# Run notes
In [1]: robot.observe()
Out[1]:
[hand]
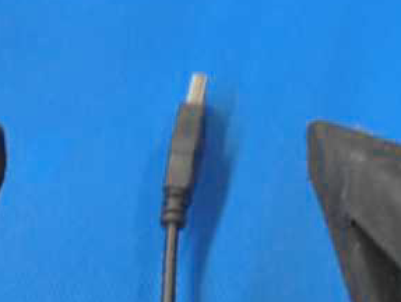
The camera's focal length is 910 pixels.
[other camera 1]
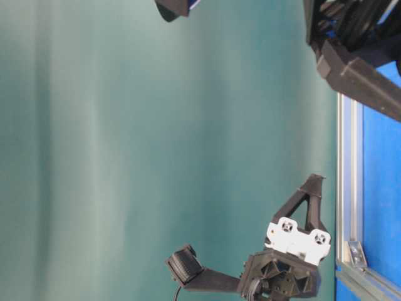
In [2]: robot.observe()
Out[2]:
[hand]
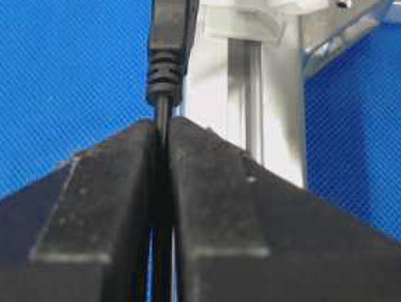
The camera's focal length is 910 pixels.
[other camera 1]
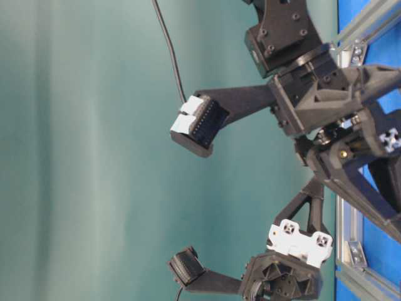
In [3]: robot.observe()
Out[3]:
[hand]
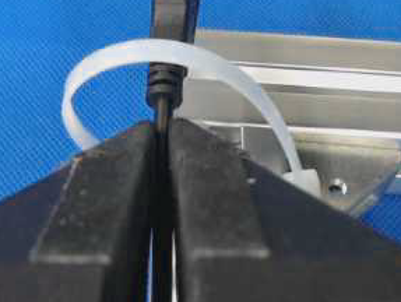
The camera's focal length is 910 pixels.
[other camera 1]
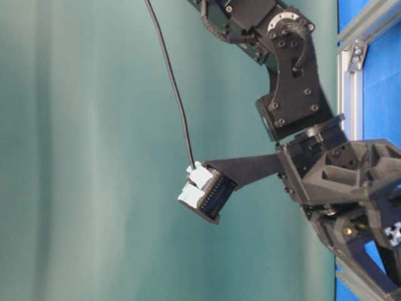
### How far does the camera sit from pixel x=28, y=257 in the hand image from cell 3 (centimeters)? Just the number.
8.2

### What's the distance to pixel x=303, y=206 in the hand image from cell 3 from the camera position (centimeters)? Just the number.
10.0

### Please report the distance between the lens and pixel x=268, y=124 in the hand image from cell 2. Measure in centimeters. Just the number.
20.2

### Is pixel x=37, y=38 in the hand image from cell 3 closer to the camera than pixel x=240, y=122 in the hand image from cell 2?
No.

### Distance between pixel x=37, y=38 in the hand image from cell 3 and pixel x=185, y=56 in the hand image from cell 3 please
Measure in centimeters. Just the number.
10.0

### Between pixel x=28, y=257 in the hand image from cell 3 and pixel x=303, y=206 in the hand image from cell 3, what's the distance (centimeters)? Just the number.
3.2

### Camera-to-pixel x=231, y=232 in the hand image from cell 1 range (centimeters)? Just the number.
25.2

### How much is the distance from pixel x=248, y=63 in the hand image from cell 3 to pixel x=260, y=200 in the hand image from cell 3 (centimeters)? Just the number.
10.8

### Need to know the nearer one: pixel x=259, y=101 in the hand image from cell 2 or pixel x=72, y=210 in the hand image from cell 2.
pixel x=72, y=210 in the hand image from cell 2

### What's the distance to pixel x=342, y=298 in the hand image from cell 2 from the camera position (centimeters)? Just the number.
7.7

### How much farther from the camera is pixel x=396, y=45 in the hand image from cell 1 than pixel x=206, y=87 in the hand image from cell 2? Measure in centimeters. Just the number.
7.6

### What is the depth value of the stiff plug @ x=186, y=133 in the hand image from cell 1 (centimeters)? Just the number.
25.4

